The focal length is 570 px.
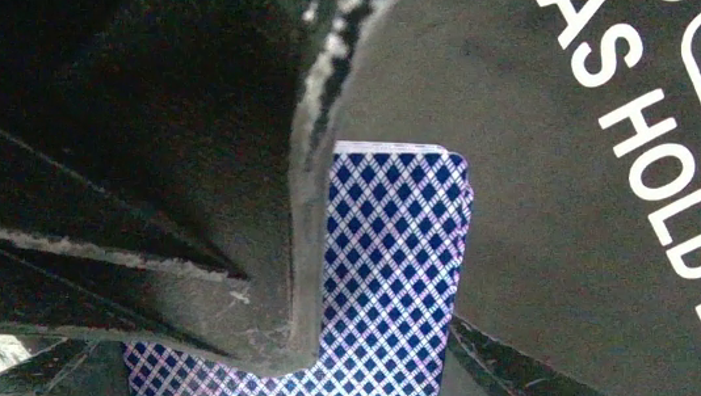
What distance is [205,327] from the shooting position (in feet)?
0.28

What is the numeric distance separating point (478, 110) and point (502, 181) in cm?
3.0

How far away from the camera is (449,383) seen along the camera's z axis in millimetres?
102

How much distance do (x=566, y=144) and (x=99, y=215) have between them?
0.644ft

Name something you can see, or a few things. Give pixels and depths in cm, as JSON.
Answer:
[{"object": "black felt mat", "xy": [534, 151], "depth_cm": 22.4}]

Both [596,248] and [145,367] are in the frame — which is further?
[596,248]

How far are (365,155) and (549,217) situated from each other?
0.16m

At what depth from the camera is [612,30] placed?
208 millimetres

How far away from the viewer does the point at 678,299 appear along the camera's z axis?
0.25 meters

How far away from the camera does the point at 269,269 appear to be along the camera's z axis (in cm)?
7.4

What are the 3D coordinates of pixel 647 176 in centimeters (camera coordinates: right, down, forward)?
(11.1, -0.8, 22.8)

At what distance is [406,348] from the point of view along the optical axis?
106mm

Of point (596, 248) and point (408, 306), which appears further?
point (596, 248)

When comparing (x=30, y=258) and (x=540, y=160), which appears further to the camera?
(x=540, y=160)

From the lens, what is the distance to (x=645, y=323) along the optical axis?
251mm

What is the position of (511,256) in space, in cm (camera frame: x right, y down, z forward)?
(6.5, 2.4, 24.0)

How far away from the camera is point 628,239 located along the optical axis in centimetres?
23.7

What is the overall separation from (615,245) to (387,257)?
16.9 cm
